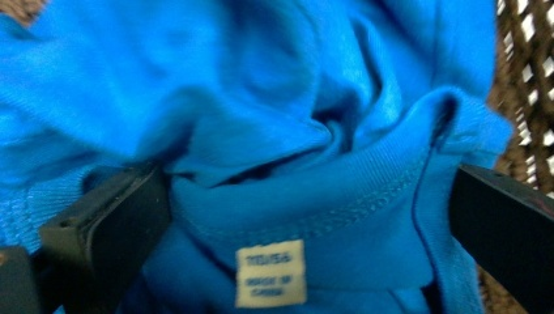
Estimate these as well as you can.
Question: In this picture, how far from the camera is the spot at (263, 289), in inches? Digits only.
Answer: 3

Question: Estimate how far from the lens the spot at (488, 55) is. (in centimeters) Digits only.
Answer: 8

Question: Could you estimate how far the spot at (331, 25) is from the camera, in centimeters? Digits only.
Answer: 8

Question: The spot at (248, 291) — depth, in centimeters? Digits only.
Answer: 9

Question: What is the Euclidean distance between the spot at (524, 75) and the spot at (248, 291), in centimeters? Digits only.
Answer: 13

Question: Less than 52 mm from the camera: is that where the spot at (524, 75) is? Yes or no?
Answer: No.

